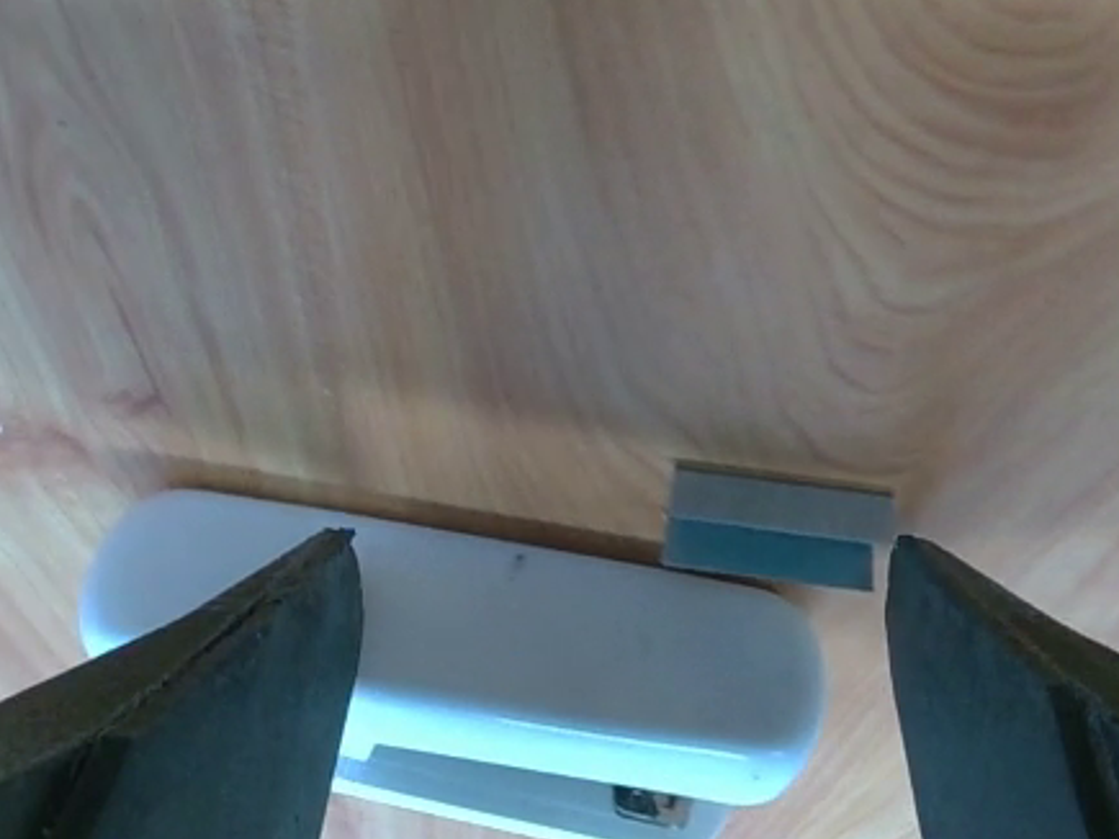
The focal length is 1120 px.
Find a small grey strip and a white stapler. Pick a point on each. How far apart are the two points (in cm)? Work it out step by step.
Small grey strip: at (775, 521), depth ≈ 14.3 cm
White stapler: at (551, 654), depth ≈ 15.2 cm
Offset in the image plane ≈ 3.5 cm
Depth offset = 15.2 - 14.3 = 0.9 cm
Straight-line distance = √(offset in the image plane² + depth offset²) = √(3.5² + 0.9²) = 3.6 cm
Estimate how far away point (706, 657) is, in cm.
15.3
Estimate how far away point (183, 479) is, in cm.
16.3
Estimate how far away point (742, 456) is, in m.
0.141
